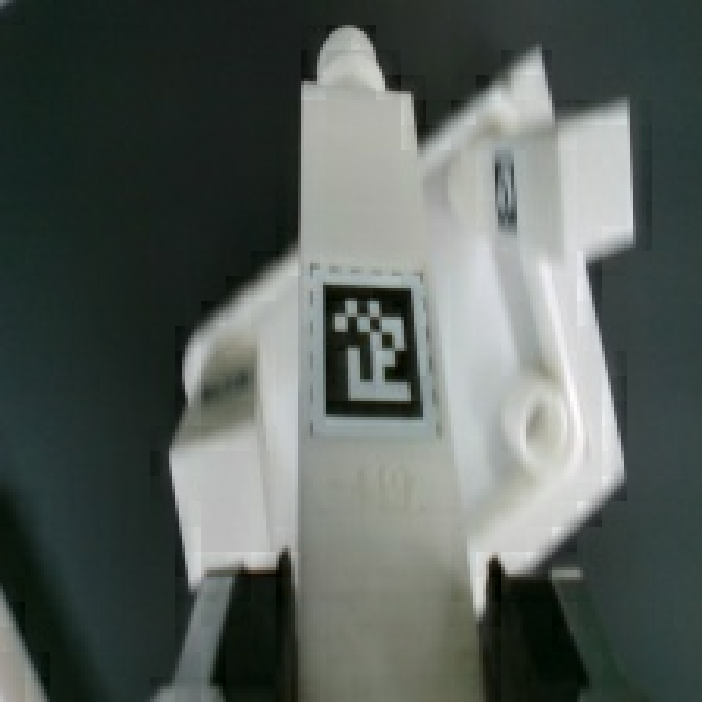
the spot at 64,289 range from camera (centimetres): 28.7
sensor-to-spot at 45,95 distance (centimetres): 27.2
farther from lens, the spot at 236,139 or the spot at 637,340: spot at 637,340
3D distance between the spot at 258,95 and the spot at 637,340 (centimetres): 28.2
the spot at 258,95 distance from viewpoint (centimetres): 29.1
